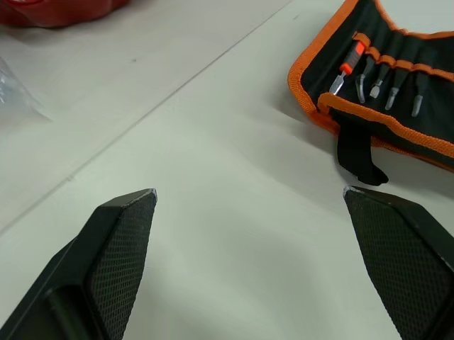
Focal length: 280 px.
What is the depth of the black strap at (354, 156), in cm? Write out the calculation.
Actual size ≈ 2.3 cm
Opposite edges: (339, 163), (370, 150)
Apparent size = √((370 − 339)² + (163 − 150)²) = 34 px
Distance from the camera = focal length × actual size / apparent size = 280 × 2.3 / 34 = 18.9 cm
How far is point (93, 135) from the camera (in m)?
0.203
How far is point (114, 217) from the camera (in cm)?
7.0
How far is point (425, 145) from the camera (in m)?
0.151
